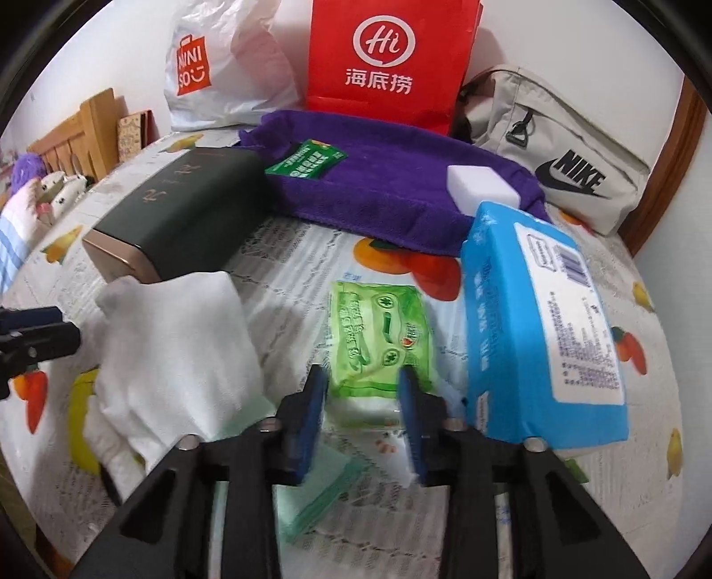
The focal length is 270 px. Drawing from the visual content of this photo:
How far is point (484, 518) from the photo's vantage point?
0.041 meters

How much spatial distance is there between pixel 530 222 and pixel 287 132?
30.9cm

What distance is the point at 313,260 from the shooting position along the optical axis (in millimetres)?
190

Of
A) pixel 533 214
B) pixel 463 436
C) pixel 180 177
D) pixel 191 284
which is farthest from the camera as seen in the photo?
pixel 533 214

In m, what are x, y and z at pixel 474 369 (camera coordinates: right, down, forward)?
(0.062, 0.037, 0.140)

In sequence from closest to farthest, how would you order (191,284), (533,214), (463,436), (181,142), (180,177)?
(463,436) → (191,284) → (180,177) → (533,214) → (181,142)

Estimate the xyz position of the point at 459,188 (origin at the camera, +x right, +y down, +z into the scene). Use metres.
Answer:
(0.092, -0.108, 0.231)

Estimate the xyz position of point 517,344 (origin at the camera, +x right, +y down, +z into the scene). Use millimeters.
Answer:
(66, 18, 102)

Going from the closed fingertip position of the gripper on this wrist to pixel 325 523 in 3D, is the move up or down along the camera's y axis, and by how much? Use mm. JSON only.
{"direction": "down", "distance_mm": 65}

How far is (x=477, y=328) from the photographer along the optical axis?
14.9 centimetres

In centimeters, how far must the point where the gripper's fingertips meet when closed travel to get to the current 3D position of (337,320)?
3.1

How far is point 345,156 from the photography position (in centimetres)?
28.6

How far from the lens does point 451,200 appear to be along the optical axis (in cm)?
25.8

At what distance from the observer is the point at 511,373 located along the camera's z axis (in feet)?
0.327

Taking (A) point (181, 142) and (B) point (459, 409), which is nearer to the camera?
(B) point (459, 409)

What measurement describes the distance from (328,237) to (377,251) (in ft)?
0.129

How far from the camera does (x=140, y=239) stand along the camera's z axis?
101 millimetres

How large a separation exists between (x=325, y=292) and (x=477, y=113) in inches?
14.21

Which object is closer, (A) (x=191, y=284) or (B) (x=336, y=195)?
(A) (x=191, y=284)

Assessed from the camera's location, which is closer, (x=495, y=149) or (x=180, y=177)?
(x=180, y=177)

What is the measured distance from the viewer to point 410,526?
0.318 feet

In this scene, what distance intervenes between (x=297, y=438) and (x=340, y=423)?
1.69 inches

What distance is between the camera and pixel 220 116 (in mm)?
309

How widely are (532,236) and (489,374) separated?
93 millimetres

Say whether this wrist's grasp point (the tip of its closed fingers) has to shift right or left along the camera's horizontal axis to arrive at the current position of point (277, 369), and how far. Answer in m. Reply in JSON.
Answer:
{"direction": "left", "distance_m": 0.047}

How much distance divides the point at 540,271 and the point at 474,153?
0.265 meters

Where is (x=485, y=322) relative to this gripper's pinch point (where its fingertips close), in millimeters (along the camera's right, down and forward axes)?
(66, -26, 9)
